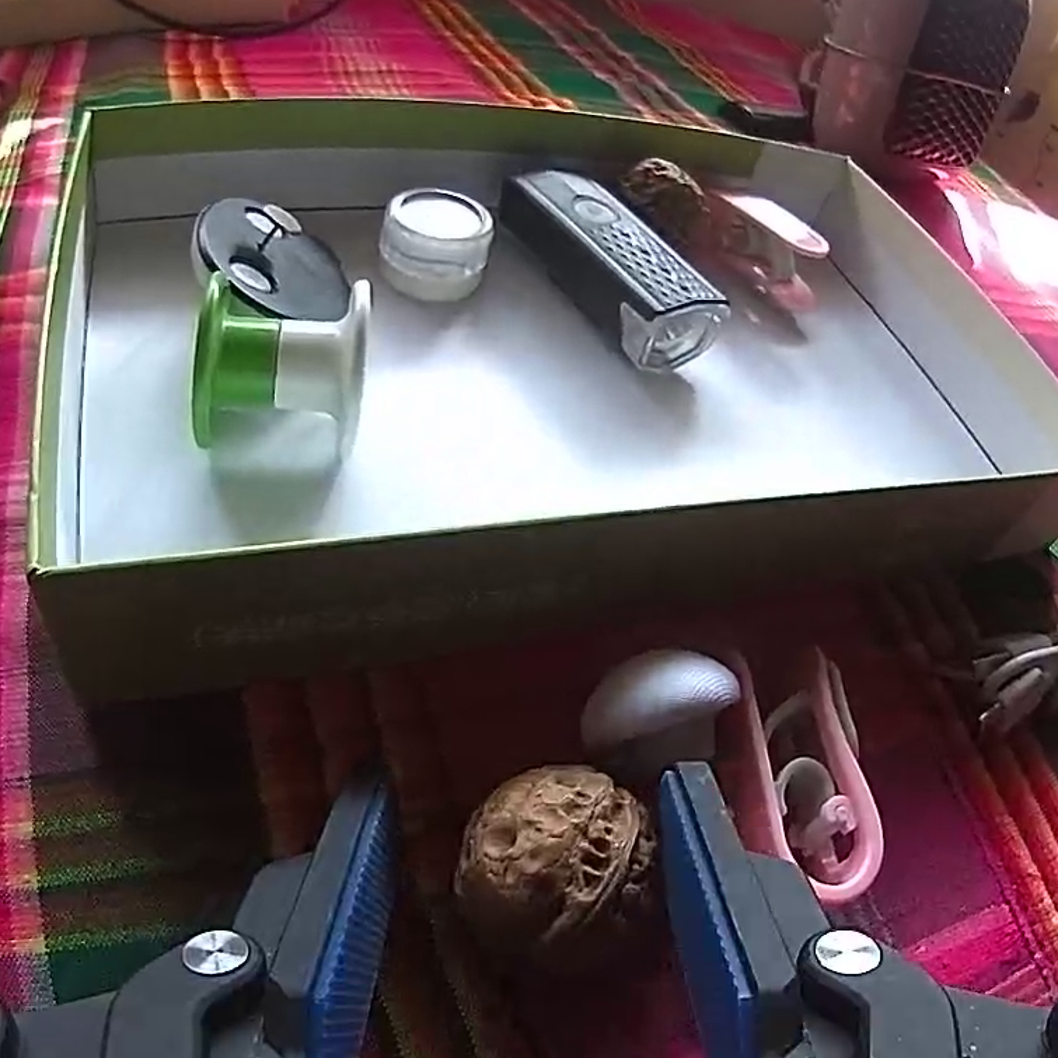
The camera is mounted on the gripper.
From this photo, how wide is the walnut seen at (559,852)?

2.6 cm.

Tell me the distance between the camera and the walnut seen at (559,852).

10.6 cm.

